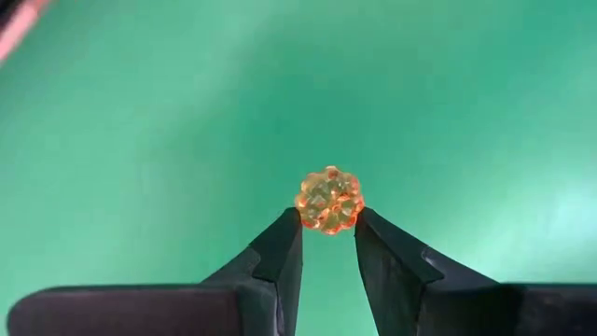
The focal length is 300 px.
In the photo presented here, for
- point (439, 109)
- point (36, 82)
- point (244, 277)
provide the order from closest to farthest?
point (244, 277), point (36, 82), point (439, 109)

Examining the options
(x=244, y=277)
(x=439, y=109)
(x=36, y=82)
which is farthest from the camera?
(x=439, y=109)

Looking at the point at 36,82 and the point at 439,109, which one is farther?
the point at 439,109

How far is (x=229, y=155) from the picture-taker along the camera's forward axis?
0.16 m

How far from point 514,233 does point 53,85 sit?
277mm

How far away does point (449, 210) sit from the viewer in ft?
0.61

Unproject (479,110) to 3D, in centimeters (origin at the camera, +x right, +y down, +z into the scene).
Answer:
(10.2, -3.5, 17.1)

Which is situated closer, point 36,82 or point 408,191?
point 36,82

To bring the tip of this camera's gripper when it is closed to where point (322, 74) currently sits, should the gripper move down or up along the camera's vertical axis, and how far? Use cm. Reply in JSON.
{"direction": "up", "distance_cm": 6.8}

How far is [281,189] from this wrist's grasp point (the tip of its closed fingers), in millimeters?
63

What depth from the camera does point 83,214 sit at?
156 millimetres

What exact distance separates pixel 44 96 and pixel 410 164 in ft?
0.62

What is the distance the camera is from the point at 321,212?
10.5cm

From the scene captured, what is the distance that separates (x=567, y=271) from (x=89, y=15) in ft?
1.09

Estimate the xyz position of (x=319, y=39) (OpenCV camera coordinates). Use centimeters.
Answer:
(0.9, -6.5, 14.9)

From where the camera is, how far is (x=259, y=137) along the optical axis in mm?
159

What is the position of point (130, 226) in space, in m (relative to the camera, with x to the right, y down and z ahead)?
(-0.092, 0.030, 0.161)

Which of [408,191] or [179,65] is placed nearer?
[179,65]

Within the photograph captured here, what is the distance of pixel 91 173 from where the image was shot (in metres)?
0.15

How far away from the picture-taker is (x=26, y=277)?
16.0cm

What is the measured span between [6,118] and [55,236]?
0.204 feet

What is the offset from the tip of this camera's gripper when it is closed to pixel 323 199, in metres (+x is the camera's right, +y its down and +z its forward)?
(-0.003, -0.009, -0.004)

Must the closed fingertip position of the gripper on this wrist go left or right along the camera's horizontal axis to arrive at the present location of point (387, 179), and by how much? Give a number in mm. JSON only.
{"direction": "right", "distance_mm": 40}

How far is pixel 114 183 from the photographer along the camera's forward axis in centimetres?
15.4

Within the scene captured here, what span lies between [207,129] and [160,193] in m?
0.04

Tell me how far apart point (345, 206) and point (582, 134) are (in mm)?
181

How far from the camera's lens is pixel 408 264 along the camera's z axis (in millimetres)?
66
